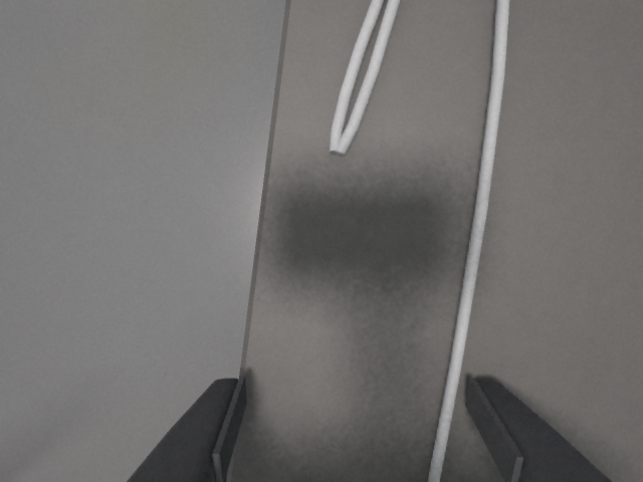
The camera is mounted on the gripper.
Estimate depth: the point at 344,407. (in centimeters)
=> 10.5 cm
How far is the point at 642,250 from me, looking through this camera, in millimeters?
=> 98 mm
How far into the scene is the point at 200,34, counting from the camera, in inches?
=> 30.3 in
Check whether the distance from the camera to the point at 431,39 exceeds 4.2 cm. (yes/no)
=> yes
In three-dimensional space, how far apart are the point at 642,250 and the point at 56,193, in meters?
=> 1.014 m
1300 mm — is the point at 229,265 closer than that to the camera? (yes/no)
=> yes
